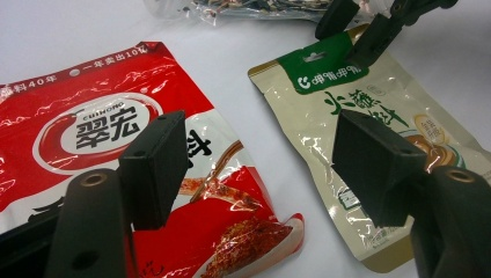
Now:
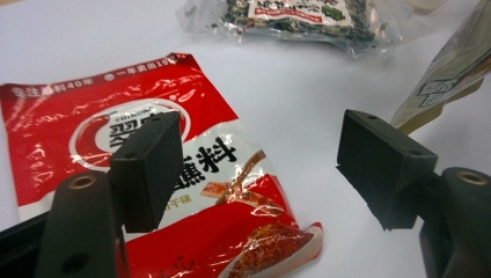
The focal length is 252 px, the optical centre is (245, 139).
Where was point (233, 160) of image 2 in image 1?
[208, 153]
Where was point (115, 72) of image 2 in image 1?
[81, 66]
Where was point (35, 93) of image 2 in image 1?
out of view
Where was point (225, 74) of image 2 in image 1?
[199, 61]
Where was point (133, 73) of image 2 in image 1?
[101, 66]
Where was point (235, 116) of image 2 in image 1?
[211, 106]
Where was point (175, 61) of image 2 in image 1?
[146, 51]
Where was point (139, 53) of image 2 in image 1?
[106, 44]
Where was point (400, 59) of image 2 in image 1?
hidden
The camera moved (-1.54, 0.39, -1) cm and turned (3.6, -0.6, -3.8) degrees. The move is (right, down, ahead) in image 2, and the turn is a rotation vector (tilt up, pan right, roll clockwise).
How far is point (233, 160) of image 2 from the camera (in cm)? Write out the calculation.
Same point in image 1: (208, 153)
Lens distortion: small
Corrected for the turn = (208, 153) rotated by (-3.6, 0.6, 3.8) degrees = (209, 167)
Parallax in x = 209 - 233 = -24 px
Pixels from centre = 209 - 245 = -36 px
Depth = (focal length × move right - pixels from centre × move ahead) / parallax = (252 × (-1.54) - (-36) × (-1)) / (-24) = (-388.08 - 36) / (-24) = -424.08 / (-24) = 17.7 cm
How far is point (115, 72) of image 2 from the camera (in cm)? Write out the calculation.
Same point in image 1: (81, 66)
Lens distortion: small
Corrected for the turn = (81, 66) rotated by (-3.6, 0.6, 3.8) degrees = (92, 73)
Parallax in x = 92 - 115 = -23 px
Pixels from centre = 92 - 245 = -153 px
Depth = (focal length × move right - pixels from centre × move ahead) / parallax = (252 × (-1.54) - (-153) × (-1)) / (-23) = (-388.08 - 153) / (-23) = -541.08 / (-23) = 23.5 cm
